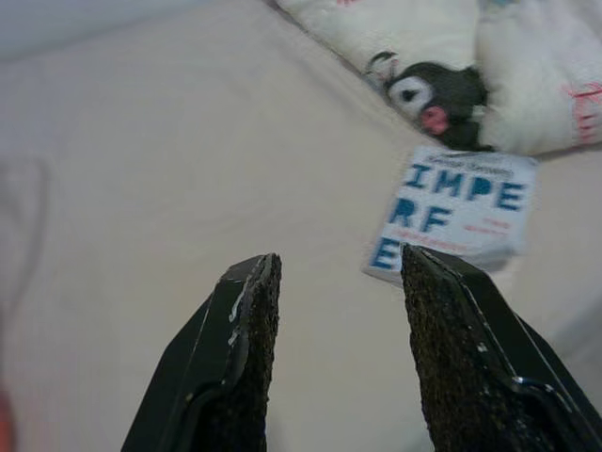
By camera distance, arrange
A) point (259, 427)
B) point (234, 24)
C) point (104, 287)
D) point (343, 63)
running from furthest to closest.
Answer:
point (234, 24)
point (343, 63)
point (104, 287)
point (259, 427)

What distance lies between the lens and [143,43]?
2.656 ft

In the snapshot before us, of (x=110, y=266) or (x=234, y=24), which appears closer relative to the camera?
(x=110, y=266)

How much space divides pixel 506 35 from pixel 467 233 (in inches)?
11.38

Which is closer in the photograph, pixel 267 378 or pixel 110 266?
pixel 267 378

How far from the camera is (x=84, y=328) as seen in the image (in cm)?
40.0

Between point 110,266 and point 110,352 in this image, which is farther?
point 110,266

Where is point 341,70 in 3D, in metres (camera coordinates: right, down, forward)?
(0.059, -0.262, 0.635)

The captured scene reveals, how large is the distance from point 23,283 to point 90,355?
137 mm

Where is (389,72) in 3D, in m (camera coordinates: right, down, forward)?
(0.122, -0.227, 0.560)

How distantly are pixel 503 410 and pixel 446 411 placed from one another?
0.059ft

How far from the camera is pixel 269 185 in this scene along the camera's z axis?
0.498m

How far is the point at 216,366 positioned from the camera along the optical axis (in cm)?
6.3

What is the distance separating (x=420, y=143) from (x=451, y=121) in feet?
0.154

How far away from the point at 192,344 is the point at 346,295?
34.0 centimetres

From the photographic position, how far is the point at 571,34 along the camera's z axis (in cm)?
47.7

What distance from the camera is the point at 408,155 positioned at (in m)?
0.508

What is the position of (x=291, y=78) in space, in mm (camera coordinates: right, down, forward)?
(-26, -249, 638)

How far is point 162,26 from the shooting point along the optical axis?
32.82 inches

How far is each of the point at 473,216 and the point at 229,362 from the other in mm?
433

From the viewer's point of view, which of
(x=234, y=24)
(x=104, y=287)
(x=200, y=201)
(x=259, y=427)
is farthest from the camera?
(x=234, y=24)

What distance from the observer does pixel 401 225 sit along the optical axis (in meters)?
0.442

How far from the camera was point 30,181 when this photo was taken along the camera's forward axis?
21.18 inches
